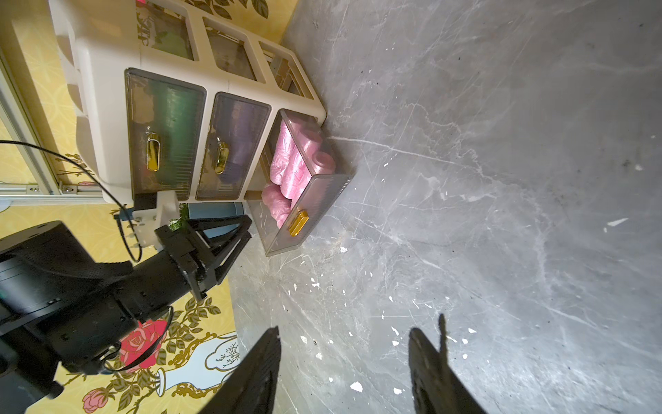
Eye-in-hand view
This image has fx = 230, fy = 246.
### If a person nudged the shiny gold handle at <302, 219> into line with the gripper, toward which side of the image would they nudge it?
Right

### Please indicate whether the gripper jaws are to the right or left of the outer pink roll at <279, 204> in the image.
Right

